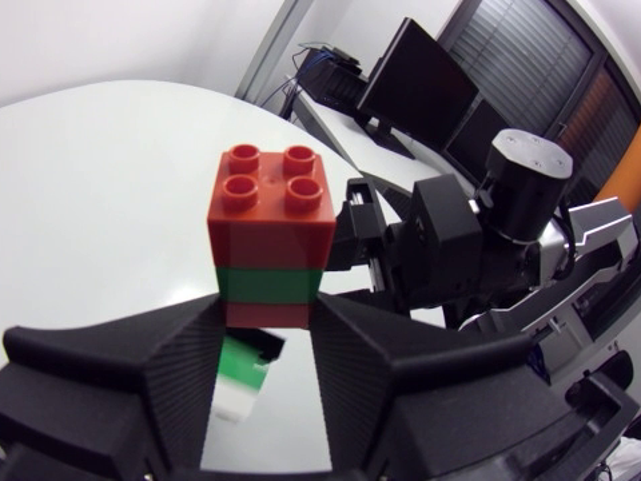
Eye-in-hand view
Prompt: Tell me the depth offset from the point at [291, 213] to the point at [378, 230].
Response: 12.8cm

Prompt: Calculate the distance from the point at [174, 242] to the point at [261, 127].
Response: 48.8cm

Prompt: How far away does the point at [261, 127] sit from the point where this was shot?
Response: 75.2cm

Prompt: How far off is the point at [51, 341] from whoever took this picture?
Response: 3.4cm

